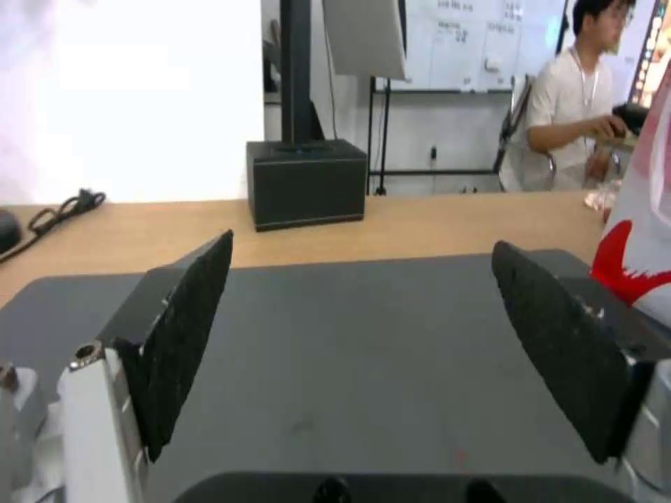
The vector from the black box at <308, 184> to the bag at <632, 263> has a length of 46.2 cm.
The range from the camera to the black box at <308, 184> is 58.9 cm.
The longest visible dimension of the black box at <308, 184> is 20.6 cm.
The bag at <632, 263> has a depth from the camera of 42.0 cm.
